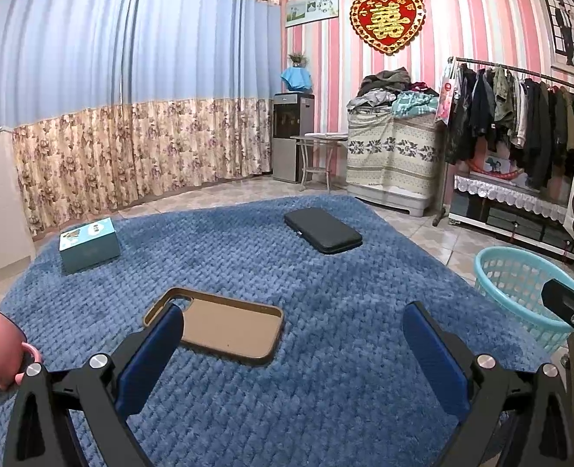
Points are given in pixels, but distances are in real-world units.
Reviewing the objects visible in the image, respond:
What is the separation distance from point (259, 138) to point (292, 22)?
1634mm

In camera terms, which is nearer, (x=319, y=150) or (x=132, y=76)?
(x=132, y=76)

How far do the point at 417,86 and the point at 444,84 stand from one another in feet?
1.389

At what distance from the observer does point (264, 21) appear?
8.348 feet

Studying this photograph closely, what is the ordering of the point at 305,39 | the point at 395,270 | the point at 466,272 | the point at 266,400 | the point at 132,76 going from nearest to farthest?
1. the point at 266,400
2. the point at 395,270
3. the point at 466,272
4. the point at 132,76
5. the point at 305,39

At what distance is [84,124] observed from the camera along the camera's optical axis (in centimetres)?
165.1

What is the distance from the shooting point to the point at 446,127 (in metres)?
1.630

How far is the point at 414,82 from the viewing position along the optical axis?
2.031m

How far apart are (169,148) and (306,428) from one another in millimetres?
2703

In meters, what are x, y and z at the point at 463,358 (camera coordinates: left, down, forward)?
(-0.055, 0.040, 0.064)

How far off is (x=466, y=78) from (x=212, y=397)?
222.8 centimetres

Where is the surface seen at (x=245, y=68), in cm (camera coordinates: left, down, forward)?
(47.5, -186.7, 262.5)

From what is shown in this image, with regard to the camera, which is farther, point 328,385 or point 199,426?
point 328,385

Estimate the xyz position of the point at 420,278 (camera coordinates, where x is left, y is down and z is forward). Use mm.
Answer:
(-192, 66, 348)

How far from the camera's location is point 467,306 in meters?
0.275

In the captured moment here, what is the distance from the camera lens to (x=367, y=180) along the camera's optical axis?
223.5 cm

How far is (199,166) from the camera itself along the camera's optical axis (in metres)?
2.708

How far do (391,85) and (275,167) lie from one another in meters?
1.703

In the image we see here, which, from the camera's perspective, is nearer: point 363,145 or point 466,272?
point 466,272

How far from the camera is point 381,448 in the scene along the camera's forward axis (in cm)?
14.3

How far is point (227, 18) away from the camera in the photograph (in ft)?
7.269

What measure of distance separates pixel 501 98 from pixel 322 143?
1.890 metres

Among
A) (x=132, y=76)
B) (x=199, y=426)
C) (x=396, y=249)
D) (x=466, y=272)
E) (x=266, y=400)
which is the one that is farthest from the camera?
(x=132, y=76)
